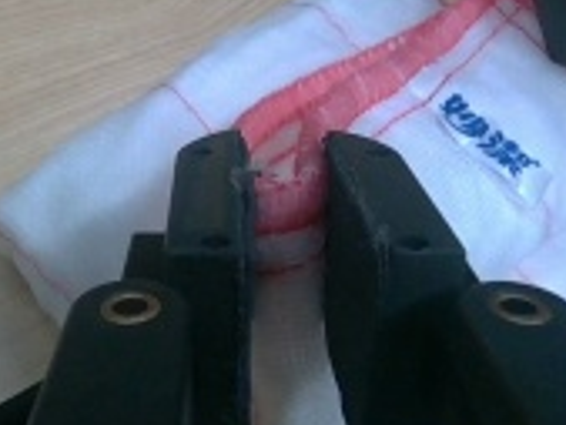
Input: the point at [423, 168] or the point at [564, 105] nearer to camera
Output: the point at [423, 168]
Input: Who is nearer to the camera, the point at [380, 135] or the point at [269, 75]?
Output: the point at [380, 135]
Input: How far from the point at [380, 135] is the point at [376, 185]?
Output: 4.4cm
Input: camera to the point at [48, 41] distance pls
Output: 17.8cm
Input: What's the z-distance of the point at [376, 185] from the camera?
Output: 9.0cm
